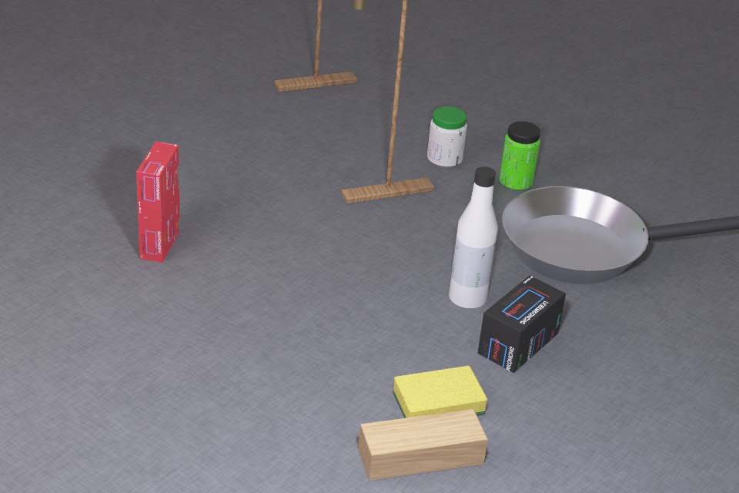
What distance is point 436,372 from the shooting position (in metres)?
1.89

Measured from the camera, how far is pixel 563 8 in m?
2.95

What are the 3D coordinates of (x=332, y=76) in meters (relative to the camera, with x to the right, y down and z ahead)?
(-0.073, -0.332, 2.605)

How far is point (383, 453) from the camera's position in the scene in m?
1.73

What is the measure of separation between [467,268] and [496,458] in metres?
0.34

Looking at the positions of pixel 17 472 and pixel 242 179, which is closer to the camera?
pixel 17 472

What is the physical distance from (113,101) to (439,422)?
1.05m

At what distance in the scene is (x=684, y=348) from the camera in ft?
6.62

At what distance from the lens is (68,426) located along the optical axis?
1.79 meters

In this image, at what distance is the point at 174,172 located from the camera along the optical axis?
81.91 inches

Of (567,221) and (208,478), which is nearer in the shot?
(208,478)

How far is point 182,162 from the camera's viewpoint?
234.0cm

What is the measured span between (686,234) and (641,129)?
0.41 m

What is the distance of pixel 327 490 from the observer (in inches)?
68.17

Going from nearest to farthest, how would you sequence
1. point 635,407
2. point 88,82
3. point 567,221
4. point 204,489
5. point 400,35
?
point 204,489 < point 635,407 < point 400,35 < point 567,221 < point 88,82

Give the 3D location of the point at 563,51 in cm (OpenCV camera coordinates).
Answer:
(40.6, -40.6, 278.4)

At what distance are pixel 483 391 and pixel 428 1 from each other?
130.7 cm
